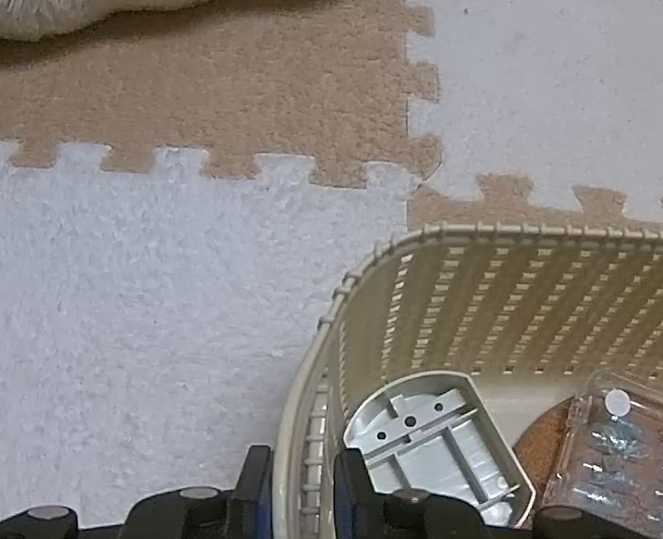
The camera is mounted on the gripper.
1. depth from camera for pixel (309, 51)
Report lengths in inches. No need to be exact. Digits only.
13
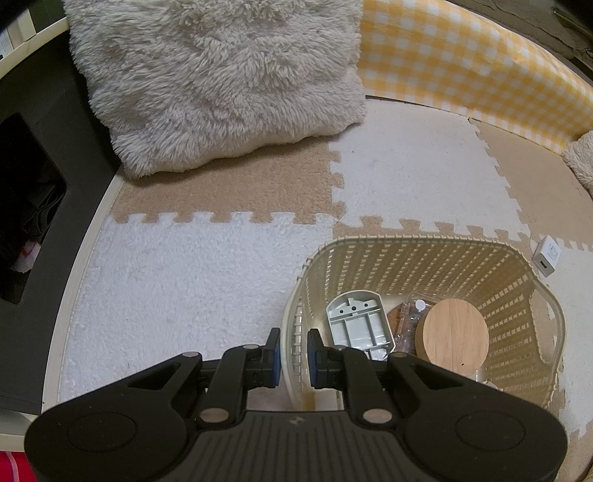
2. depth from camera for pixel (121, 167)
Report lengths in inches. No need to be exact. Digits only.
14
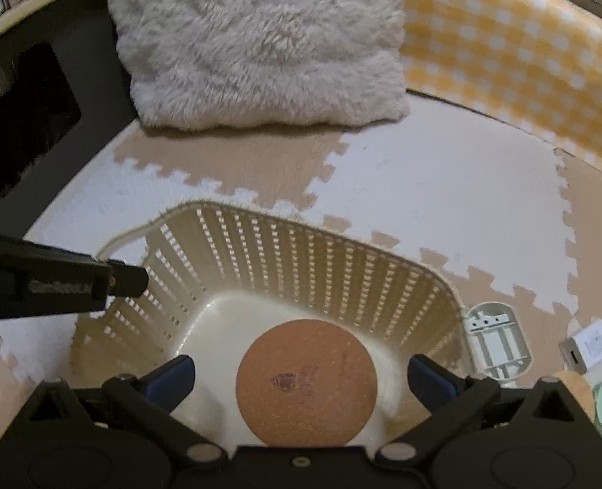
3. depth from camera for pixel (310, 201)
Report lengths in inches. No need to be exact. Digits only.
13
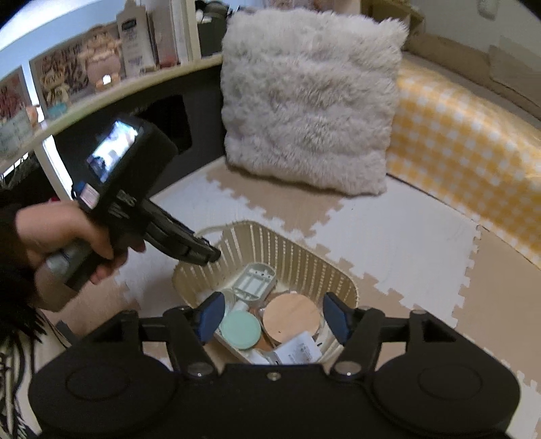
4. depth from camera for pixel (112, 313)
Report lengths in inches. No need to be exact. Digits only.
13
